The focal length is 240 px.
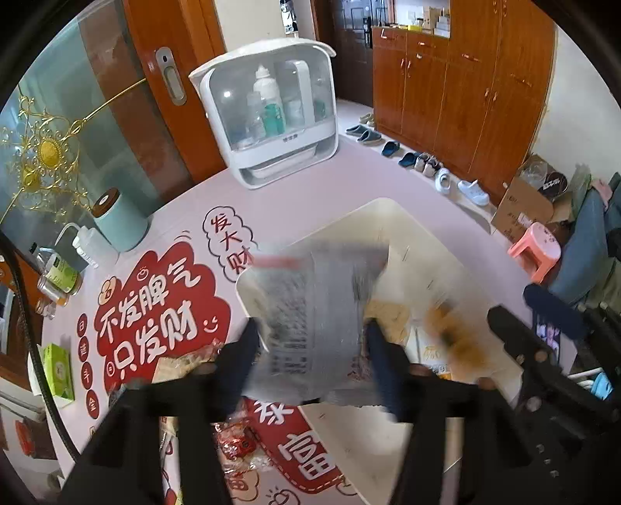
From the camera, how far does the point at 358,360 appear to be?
0.307 ft

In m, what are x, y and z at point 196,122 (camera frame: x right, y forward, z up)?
(-0.275, 0.464, 0.345)

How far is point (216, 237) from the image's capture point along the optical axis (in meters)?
0.446

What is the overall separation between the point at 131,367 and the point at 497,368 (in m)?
0.582

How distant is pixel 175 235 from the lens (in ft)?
1.534

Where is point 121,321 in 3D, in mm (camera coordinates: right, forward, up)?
(-381, 364, -117)

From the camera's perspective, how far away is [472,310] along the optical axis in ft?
0.841

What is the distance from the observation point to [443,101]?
1.213 metres

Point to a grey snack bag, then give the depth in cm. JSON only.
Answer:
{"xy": [314, 310], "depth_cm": 9.8}

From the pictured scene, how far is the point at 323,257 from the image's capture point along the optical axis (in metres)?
0.115

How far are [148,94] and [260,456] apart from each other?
2.351 feet

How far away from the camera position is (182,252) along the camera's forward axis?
17.25 inches

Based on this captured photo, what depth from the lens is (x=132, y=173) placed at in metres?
0.474

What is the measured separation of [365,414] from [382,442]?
0.047 meters

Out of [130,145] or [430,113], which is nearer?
[130,145]

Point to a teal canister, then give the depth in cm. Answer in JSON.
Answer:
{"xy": [116, 221], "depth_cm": 40.0}

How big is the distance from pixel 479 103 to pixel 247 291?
1743 millimetres

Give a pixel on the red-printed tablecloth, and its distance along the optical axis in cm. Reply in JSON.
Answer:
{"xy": [155, 310], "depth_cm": 37.0}

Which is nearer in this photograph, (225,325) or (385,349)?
(385,349)

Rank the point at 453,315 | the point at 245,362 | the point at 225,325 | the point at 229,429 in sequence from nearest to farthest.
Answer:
the point at 245,362 < the point at 229,429 < the point at 453,315 < the point at 225,325
